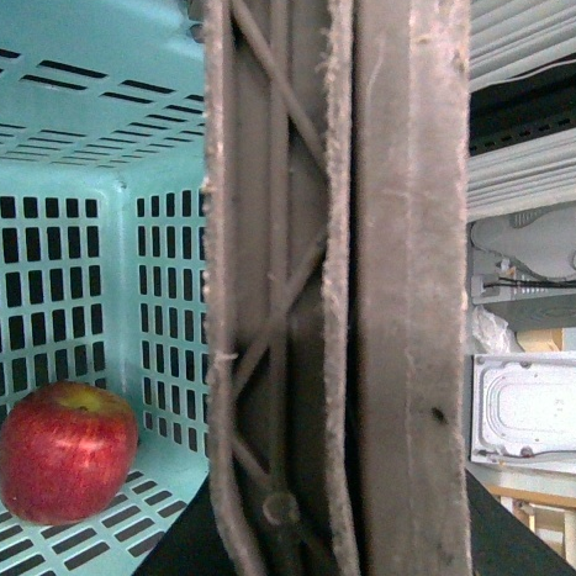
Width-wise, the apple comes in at 72 mm.
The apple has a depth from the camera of 255 mm.
